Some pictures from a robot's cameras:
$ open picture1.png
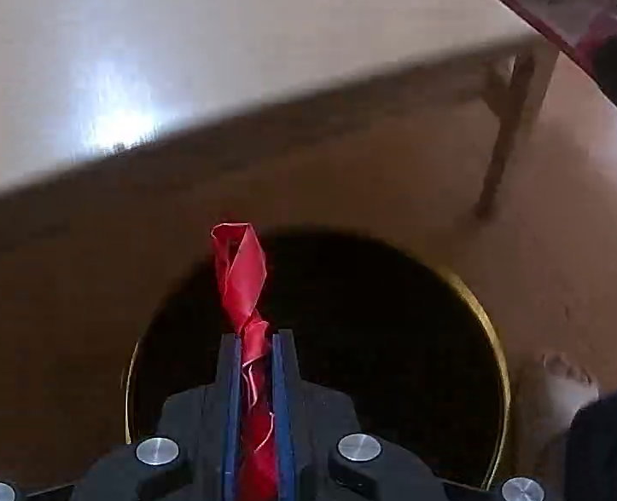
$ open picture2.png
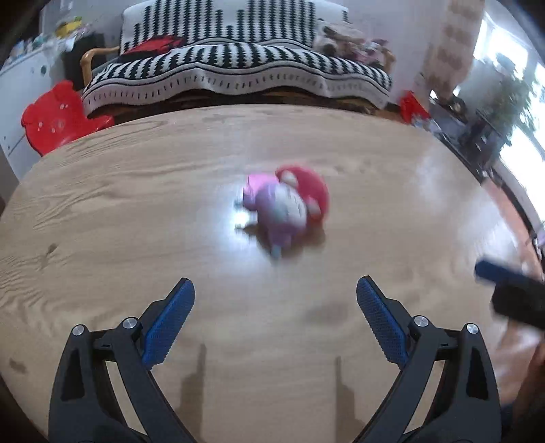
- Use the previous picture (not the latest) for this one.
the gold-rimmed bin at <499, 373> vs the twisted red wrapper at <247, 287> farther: gold-rimmed bin
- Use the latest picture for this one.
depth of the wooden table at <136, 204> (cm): 19.4
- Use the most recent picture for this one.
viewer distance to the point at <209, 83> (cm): 72.0
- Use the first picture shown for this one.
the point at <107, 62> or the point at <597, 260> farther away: point at <597, 260>
